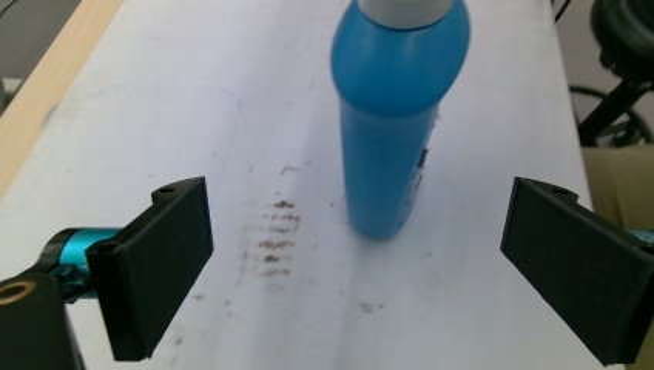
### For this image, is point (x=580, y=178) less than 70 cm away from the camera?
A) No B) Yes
B)

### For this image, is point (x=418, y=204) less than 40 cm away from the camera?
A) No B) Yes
B)

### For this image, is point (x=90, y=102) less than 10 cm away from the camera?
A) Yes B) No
B)

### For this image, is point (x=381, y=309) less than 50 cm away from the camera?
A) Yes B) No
A)

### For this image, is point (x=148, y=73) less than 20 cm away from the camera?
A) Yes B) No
B)

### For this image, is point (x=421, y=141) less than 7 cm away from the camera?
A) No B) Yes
A)

